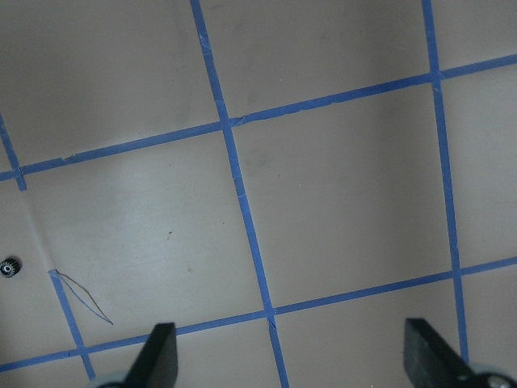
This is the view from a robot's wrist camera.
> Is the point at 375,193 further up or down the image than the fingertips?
up
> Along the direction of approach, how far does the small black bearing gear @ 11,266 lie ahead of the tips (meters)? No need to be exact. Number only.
0.28
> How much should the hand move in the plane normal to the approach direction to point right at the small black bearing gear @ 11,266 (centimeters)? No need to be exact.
left: 31, down: 6
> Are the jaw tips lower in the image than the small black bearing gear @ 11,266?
yes
